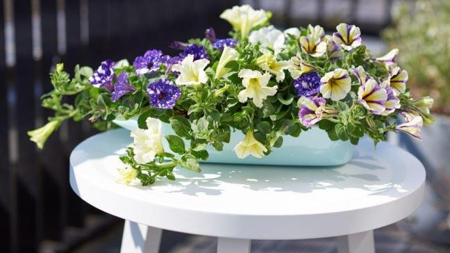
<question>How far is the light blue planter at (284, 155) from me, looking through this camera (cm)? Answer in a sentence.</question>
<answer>From the viewpoint of this photo, the light blue planter at (284, 155) is 141.7 cm away.</answer>
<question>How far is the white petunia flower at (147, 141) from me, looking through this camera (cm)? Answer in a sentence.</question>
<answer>From the viewpoint of this photo, the white petunia flower at (147, 141) is 132.7 cm away.</answer>
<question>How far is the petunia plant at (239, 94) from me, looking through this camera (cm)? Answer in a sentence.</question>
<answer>From the viewpoint of this photo, the petunia plant at (239, 94) is 130.3 cm away.</answer>
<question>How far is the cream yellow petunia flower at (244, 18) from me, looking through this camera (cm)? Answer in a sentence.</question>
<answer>From the viewpoint of this photo, the cream yellow petunia flower at (244, 18) is 150.9 cm away.</answer>
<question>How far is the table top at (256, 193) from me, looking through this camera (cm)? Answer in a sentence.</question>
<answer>From the viewpoint of this photo, the table top at (256, 193) is 132.6 cm away.</answer>
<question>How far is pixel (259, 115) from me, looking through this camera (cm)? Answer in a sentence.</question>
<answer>From the viewpoint of this photo, pixel (259, 115) is 134.6 cm away.</answer>
